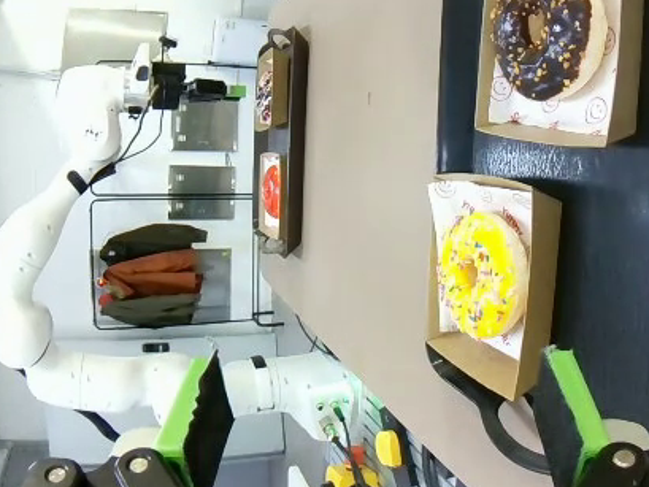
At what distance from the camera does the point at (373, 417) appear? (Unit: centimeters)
The depth is 100.8 cm.
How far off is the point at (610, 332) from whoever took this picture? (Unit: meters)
It's 0.322 m away.
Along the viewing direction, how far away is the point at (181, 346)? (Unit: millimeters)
Roughly 4492 mm from the viewpoint.
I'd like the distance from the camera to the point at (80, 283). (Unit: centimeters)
424.1 cm, roughly.
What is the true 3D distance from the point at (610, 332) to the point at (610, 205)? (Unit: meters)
My estimate is 0.079 m.
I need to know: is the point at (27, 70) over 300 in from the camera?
no
